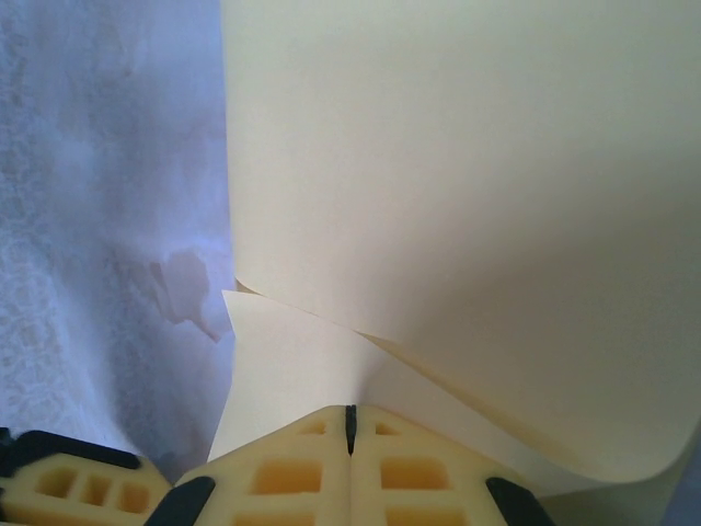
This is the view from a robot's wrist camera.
Prompt: Which sits in front relative to the camera, point (518,319) or point (122,488)?
Response: point (518,319)

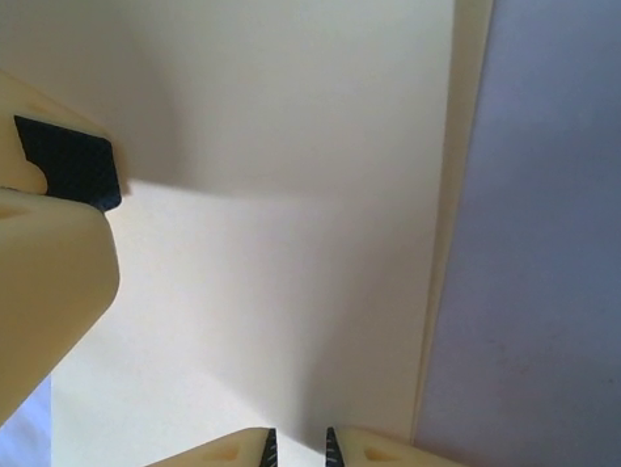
Prompt: Which sits in front relative to the camera, point (85,281) or point (211,206)?
Response: point (85,281)

